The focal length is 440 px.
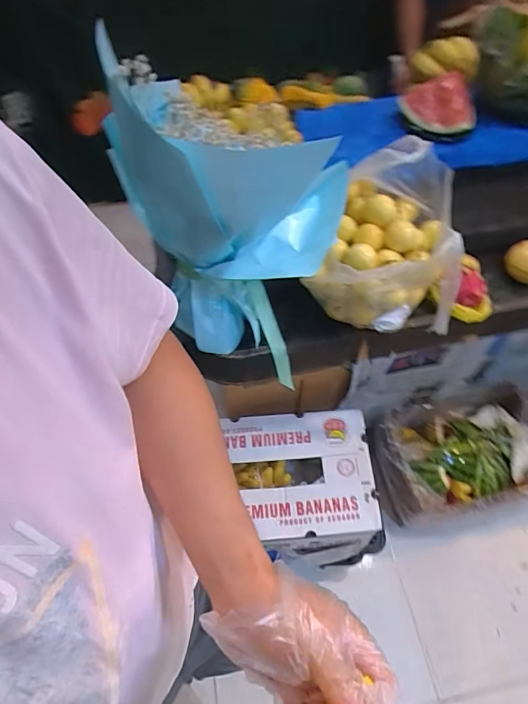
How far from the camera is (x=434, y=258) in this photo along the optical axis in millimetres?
640

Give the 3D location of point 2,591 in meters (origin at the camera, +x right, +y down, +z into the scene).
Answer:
(-0.132, 0.121, 0.221)

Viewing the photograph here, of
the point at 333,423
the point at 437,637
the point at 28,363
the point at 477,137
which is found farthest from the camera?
the point at 437,637

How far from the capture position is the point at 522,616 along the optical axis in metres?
1.290

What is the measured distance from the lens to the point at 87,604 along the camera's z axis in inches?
10.55

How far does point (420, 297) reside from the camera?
0.728 metres

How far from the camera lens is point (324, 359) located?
2.728 feet

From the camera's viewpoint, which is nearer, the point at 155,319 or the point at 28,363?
the point at 28,363

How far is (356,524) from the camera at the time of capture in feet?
3.261

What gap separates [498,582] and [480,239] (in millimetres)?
1086

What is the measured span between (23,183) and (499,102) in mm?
908

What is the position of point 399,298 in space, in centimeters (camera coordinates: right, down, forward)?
(21.7, -8.6, 69.8)

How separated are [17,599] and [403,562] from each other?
1401 millimetres

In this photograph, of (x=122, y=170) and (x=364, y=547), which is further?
(x=364, y=547)

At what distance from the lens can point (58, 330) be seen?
229 mm

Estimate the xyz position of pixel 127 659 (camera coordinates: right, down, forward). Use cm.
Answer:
(-9.7, 21.8, 30.9)

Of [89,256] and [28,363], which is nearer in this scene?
[28,363]

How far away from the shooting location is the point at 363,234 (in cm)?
72.3

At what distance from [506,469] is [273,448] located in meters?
0.817

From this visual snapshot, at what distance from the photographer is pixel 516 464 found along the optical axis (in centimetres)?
139.5

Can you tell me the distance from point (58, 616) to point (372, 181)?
70.3 centimetres

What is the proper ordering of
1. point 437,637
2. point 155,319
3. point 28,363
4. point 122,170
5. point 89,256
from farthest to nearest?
point 437,637
point 122,170
point 155,319
point 89,256
point 28,363

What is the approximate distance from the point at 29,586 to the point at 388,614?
4.535 feet
